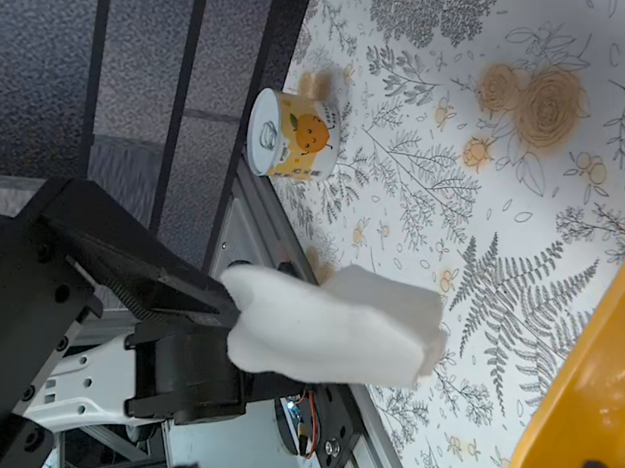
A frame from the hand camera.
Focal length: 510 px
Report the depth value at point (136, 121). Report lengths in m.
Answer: 0.644
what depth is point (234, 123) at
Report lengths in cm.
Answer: 68.3
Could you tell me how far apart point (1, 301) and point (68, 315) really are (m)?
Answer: 0.033
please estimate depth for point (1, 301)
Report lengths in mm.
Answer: 184
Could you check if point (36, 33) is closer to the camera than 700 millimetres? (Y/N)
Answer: Y
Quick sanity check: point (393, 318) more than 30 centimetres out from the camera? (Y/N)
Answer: N
